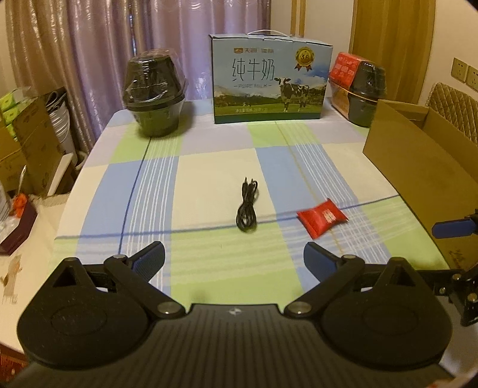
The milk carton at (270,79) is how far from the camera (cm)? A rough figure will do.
Roughly 42 cm from the viewpoint.
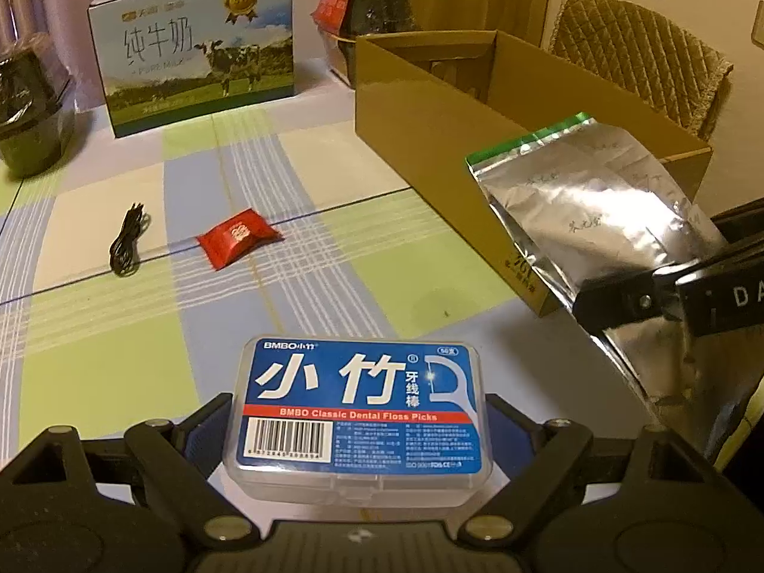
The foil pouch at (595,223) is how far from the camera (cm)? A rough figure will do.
Roughly 17 cm from the viewpoint.
